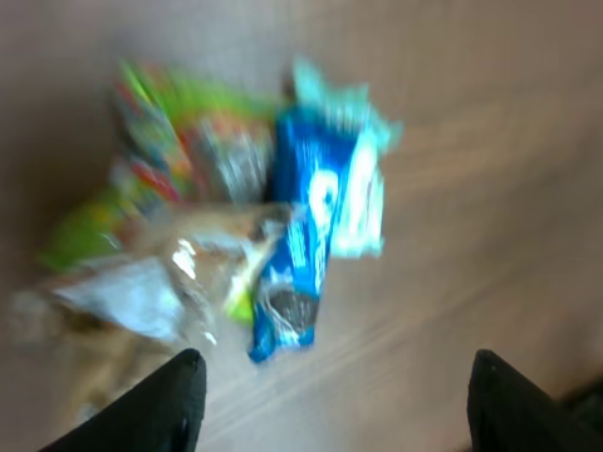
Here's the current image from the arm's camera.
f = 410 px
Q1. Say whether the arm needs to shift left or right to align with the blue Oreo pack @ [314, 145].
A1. Going by the photo, left.

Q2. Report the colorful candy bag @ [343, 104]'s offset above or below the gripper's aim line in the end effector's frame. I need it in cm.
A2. The up/down move of the end effector in its own frame that lines it up with the colorful candy bag @ [343, 104] is 2.7 cm up.

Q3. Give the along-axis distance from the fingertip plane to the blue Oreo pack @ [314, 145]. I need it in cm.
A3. It's 17.9 cm.

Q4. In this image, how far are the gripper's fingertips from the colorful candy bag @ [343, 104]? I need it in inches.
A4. The colorful candy bag @ [343, 104] is 8.0 in away.

